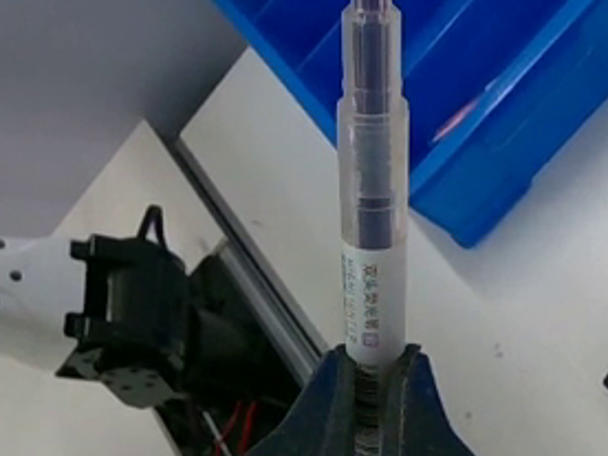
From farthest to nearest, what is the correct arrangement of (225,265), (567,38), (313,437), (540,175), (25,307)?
(225,265)
(540,175)
(25,307)
(567,38)
(313,437)

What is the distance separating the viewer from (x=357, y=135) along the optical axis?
0.122m

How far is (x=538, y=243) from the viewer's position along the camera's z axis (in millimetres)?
496

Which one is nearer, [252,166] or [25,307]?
[25,307]

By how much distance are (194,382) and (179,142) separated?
11.79 inches

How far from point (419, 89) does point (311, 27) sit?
0.552ft

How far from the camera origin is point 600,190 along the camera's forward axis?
0.480m

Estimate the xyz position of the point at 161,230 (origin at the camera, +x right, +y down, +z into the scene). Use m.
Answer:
(-0.106, 0.002, 0.676)

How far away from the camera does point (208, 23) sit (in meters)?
0.794

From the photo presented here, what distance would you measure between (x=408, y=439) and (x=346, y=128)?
1.78 inches

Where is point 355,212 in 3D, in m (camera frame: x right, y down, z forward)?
(0.008, -0.002, 0.126)

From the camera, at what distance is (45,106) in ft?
2.542

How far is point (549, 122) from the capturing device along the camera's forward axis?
485 mm

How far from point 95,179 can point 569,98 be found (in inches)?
19.25

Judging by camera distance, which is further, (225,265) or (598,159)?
(225,265)

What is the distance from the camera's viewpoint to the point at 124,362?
19.94 inches

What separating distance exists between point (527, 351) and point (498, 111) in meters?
0.135

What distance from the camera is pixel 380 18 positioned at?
0.116 m

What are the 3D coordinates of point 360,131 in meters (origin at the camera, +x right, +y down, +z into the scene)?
(0.008, -0.013, 0.121)

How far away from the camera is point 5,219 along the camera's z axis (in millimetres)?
818

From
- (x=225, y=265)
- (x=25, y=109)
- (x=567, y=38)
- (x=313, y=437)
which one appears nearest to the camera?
(x=313, y=437)

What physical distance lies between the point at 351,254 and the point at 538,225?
0.392m

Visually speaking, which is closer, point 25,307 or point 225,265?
point 25,307
